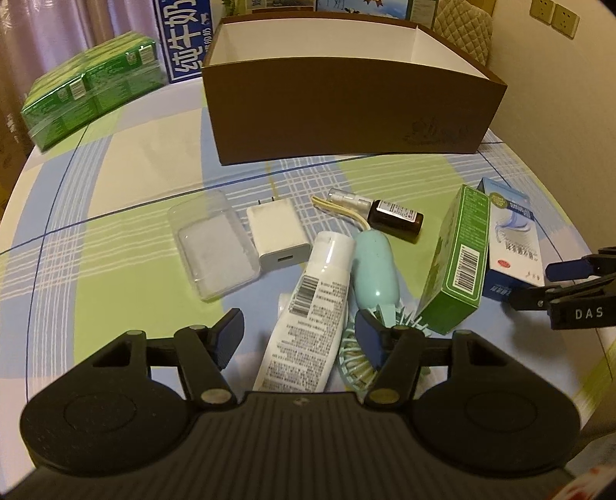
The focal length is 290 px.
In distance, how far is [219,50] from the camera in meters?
0.303

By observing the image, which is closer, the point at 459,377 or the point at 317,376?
the point at 459,377

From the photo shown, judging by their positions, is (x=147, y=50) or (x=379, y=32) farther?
(x=379, y=32)

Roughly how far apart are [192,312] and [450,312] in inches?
7.45

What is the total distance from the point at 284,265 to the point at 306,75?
169 millimetres

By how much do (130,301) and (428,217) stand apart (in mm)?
289

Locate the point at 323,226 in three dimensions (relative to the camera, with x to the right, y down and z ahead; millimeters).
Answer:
(20, -17, 259)

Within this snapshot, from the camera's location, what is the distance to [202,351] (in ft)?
0.268

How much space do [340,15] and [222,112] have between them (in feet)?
0.994

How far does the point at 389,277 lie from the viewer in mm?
199

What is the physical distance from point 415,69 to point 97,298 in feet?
1.203

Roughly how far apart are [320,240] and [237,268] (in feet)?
0.278

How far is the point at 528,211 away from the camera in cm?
22.5

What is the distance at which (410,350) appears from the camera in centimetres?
8.3

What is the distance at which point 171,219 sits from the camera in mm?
260

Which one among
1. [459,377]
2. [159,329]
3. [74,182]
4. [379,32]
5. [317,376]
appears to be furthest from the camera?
[379,32]

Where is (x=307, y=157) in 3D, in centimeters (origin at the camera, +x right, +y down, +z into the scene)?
(0.6, -9.9, 31.2)

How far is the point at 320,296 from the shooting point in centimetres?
17.1

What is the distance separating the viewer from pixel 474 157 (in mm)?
332

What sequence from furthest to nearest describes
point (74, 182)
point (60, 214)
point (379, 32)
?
1. point (379, 32)
2. point (74, 182)
3. point (60, 214)

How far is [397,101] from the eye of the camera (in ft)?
0.846

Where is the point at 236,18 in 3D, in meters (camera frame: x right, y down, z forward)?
(-0.100, -0.350, 0.333)

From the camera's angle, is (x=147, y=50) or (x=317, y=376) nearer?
(x=317, y=376)
